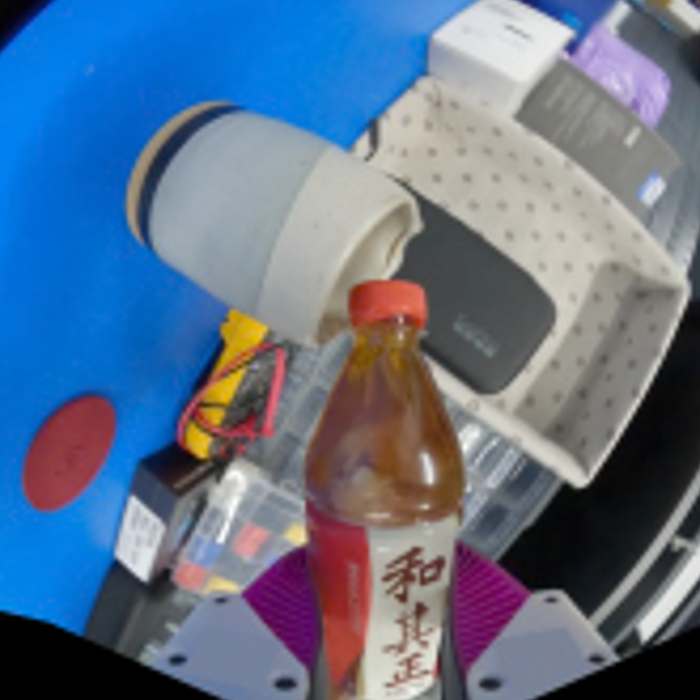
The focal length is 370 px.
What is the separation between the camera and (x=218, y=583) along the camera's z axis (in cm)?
34.8

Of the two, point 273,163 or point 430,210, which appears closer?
point 273,163

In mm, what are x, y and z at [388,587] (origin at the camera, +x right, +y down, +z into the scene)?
(10, 70, 93)

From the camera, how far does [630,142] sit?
276 mm

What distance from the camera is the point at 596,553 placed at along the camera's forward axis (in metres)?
0.286

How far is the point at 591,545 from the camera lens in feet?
0.995

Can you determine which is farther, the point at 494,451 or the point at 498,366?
the point at 494,451

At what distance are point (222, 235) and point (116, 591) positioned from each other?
0.391 metres

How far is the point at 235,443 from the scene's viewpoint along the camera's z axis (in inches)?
14.00

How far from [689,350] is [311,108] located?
0.495 metres

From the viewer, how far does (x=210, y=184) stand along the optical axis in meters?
0.112

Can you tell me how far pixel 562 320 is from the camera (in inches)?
13.62

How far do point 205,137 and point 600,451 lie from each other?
0.366 meters

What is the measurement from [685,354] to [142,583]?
70.3 cm

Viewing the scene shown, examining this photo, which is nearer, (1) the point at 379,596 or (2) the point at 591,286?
(1) the point at 379,596

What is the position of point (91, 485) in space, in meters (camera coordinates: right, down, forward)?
(-0.196, 0.092, 0.210)

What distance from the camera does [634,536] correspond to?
0.249 metres
